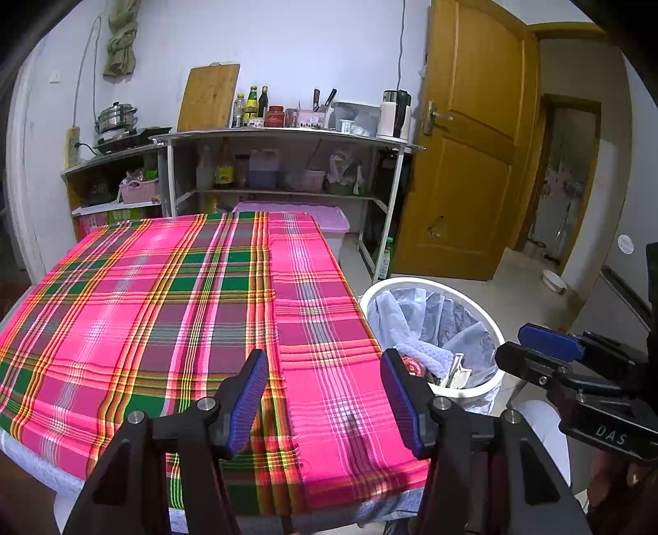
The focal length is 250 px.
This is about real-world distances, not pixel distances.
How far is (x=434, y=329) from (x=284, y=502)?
41.9 centimetres

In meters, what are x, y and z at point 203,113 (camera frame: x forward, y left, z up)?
(1.022, 0.674, 0.958)

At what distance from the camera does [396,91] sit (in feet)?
2.562

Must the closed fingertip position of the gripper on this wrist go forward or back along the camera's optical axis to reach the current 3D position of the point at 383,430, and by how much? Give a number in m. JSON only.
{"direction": "forward", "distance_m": 0.047}

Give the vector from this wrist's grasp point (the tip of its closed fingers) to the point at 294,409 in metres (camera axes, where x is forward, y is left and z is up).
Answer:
(0.056, 0.025, -0.063)

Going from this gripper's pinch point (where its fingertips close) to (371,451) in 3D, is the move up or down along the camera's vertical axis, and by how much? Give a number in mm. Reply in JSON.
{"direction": "down", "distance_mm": 89}

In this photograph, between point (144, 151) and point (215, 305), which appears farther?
point (144, 151)

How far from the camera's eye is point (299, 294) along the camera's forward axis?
32.1cm

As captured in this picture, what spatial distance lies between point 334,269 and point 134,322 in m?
0.288

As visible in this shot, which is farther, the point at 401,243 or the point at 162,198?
the point at 401,243

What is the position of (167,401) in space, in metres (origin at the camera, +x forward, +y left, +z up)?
(0.169, 0.135, -0.096)

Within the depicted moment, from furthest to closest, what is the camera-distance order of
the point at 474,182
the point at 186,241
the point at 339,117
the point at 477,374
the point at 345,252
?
the point at 345,252 → the point at 474,182 → the point at 339,117 → the point at 186,241 → the point at 477,374

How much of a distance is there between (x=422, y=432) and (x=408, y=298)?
392 millimetres

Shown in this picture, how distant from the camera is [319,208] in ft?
4.102

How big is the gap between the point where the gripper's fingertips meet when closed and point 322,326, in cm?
14.5

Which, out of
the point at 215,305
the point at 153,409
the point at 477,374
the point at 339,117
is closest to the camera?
the point at 153,409

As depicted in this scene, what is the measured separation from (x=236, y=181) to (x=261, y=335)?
48.67 inches

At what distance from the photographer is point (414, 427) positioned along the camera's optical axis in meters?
0.070

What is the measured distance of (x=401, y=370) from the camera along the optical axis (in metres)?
0.099

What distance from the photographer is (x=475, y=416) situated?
69 mm

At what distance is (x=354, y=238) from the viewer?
166.4 centimetres

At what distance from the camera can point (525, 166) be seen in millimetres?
1072

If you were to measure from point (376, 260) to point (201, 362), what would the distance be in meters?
1.149

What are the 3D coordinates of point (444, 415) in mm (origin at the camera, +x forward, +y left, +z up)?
(69, -39, -42)

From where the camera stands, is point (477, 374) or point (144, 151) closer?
point (477, 374)

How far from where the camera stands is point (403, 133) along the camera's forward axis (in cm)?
87.6

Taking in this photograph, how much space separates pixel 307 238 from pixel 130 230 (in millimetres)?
415
